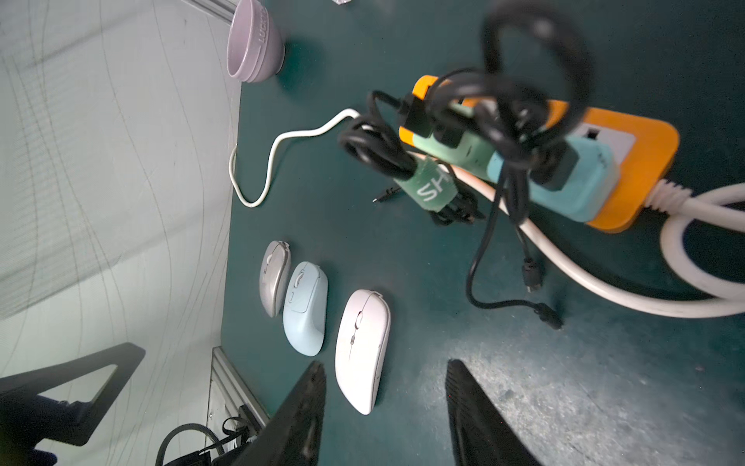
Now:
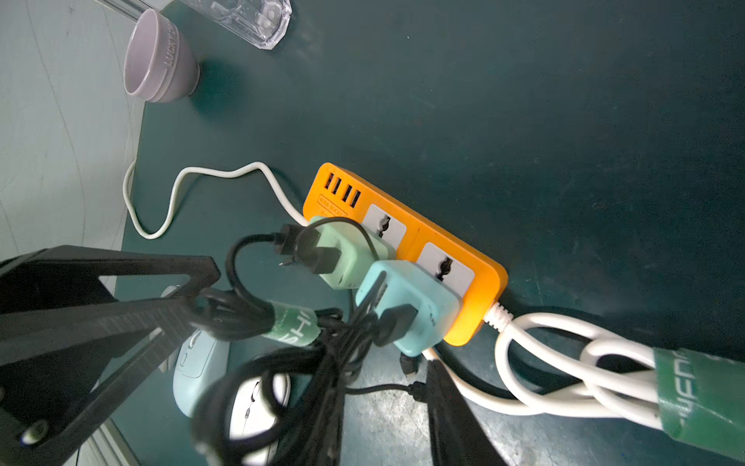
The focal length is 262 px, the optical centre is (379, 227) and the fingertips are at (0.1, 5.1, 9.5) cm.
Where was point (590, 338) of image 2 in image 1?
out of view
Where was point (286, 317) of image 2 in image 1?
[426, 166]
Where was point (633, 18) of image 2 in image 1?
out of view
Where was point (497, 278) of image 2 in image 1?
[672, 136]
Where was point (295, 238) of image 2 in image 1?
[423, 107]
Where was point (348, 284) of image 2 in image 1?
[475, 160]
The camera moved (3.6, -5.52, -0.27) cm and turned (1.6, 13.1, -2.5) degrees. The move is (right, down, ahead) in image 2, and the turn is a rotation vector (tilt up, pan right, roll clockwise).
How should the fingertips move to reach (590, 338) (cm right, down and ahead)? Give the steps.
Same point in image 1: out of view, so can't triangulate
Depth by eye ≈ 14.1 cm
Right of the camera ≈ 11.3 cm
Down from the camera ≈ 5.6 cm
From the fingertips = (right, down, depth) − fingertips = (11.3, 5.6, 14.1) − (0.1, 5.1, 9.5) = (11.2, 0.5, 4.6) cm
Would the fingertips close on that exact spot? no
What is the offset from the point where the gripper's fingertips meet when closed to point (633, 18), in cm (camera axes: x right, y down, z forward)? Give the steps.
Same point in image 1: out of view, so can't triangulate
Depth by eye ≈ 15.1 cm
Right of the camera ≈ 14.7 cm
Down from the camera ≈ -11.3 cm
From the fingertips = (right, down, depth) − fingertips = (14.7, -11.3, 15.1) − (0.1, 5.1, 9.5) = (14.6, -16.4, 5.6) cm
Would the fingertips close on that exact spot? no
